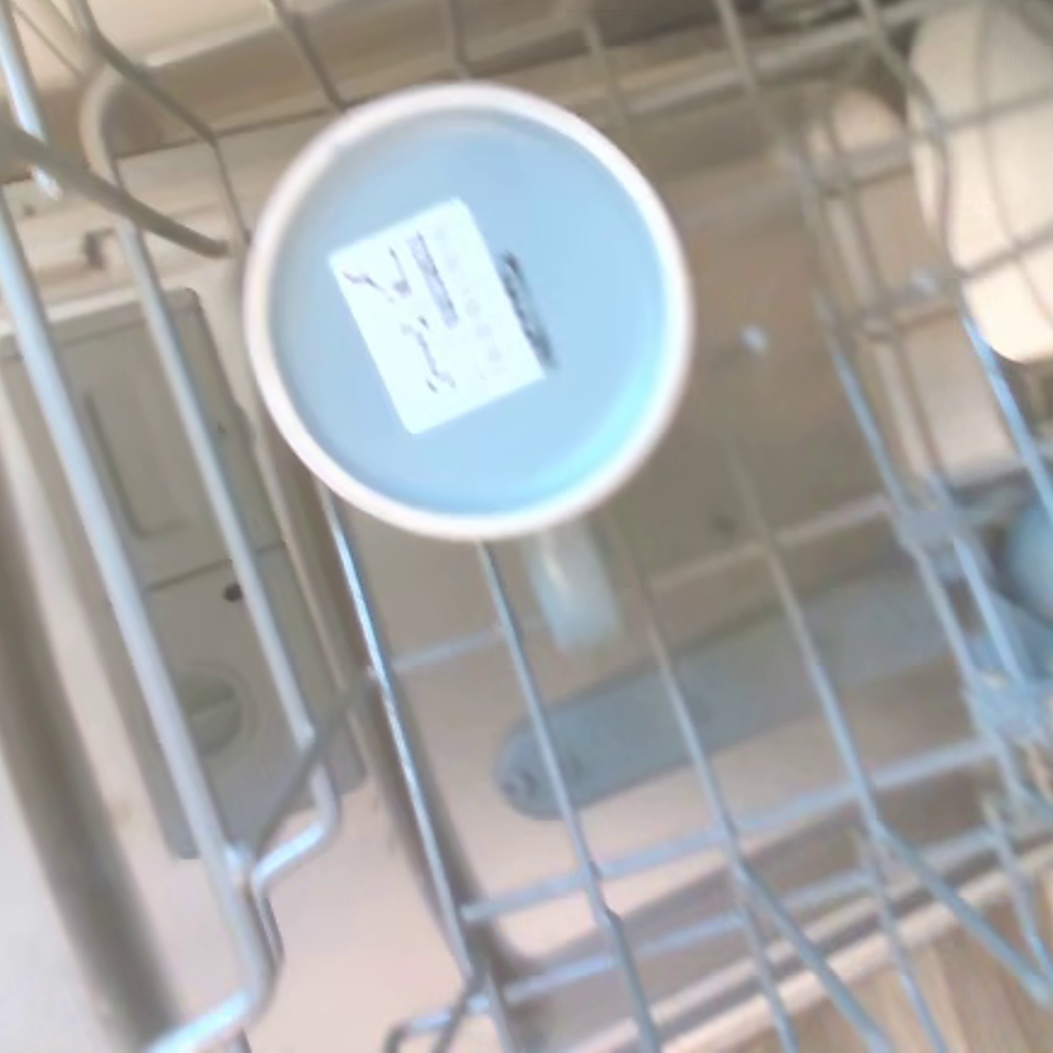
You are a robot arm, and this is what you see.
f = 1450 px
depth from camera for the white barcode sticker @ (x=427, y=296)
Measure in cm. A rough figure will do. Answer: 26 centimeters.
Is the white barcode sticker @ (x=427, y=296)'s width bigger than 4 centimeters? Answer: Nope.
